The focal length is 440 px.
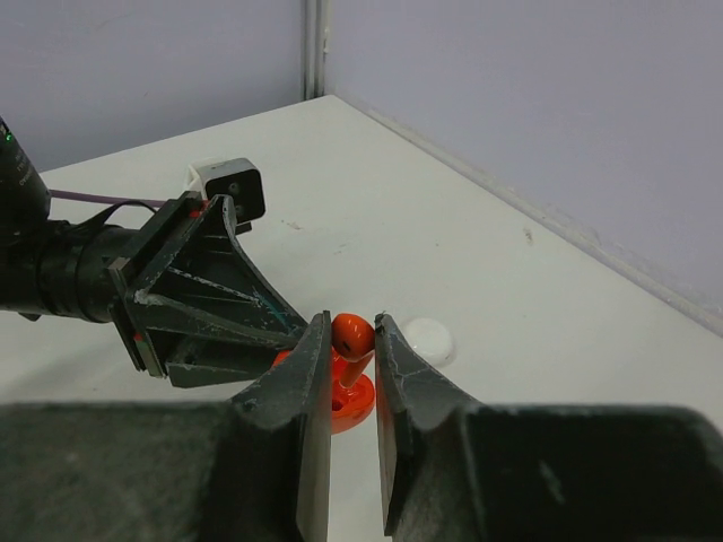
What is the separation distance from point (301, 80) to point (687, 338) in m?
0.69

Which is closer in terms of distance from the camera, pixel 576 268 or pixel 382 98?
pixel 576 268

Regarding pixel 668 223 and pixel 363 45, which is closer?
pixel 668 223

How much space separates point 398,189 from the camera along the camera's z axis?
23.68 inches

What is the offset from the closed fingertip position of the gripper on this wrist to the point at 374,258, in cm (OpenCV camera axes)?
(1.7, -3.3, 35.3)

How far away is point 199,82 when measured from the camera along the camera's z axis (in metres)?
0.67

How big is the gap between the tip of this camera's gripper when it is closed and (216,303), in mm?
100

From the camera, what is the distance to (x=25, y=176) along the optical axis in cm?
22.0

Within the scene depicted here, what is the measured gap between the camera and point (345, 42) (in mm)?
716

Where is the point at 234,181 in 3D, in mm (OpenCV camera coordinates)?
(-87, -62, 300)

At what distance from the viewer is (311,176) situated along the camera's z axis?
1.978ft

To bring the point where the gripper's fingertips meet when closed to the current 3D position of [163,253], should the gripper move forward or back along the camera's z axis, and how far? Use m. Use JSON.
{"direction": "forward", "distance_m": 0.076}

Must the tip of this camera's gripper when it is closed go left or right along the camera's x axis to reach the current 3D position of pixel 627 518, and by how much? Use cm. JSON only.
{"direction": "right", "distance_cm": 2.0}

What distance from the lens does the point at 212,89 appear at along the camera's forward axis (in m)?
0.69

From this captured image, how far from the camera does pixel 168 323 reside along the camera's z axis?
8.12 inches

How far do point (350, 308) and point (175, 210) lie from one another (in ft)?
0.75

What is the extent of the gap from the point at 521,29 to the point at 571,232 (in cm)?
24.7

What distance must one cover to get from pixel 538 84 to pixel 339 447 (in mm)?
452

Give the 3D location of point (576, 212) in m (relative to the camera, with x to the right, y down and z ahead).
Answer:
(0.266, -0.074, 0.542)

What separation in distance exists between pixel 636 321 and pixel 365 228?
318 mm

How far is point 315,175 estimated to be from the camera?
0.61 metres

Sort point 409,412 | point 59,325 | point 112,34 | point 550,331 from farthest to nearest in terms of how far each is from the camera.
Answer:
1. point 112,34
2. point 550,331
3. point 59,325
4. point 409,412

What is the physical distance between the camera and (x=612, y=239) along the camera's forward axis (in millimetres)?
522

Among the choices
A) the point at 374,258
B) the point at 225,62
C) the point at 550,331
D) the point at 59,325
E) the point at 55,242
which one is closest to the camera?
the point at 55,242

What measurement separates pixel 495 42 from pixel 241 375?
499mm

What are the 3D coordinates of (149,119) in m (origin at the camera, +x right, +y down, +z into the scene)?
(-0.317, -0.230, 0.655)

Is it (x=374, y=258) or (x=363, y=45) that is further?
(x=363, y=45)
